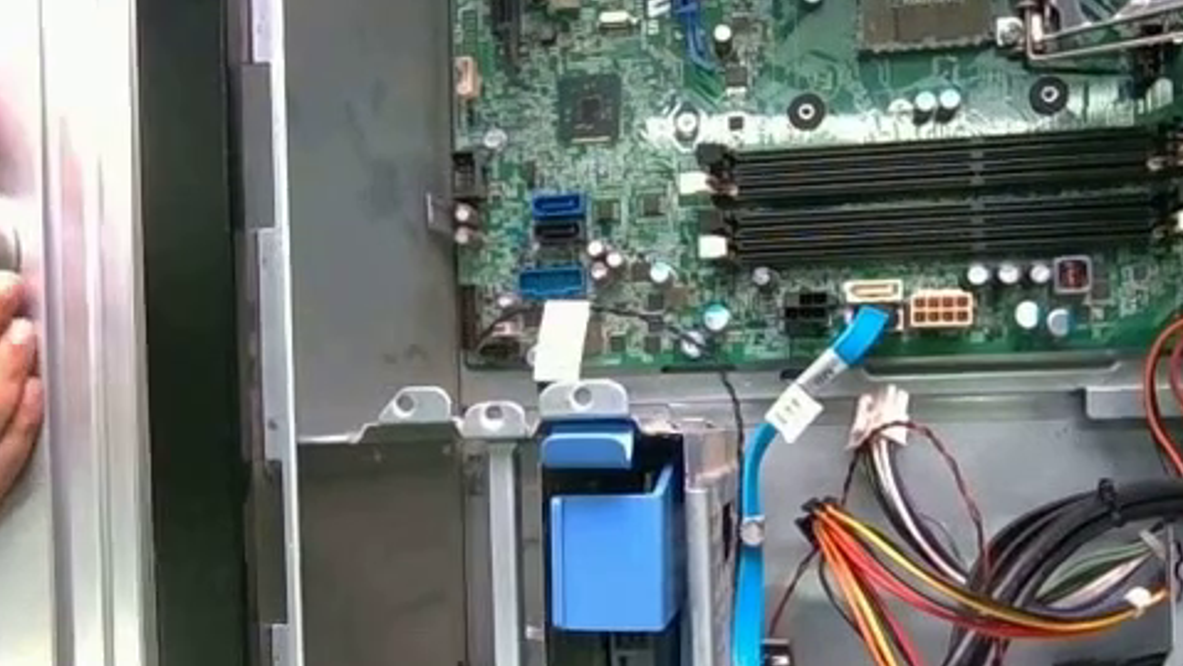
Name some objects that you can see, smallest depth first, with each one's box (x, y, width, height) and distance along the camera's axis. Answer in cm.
- blue plastic latch: [540, 421, 96, 49]; 18.5 cm
- blue plastic latch: [549, 465, 134, 169]; 19.0 cm
- black memory slot: [725, 188, 453, 77]; 30.0 cm
- black memory slot: [710, 129, 463, 76]; 31.1 cm

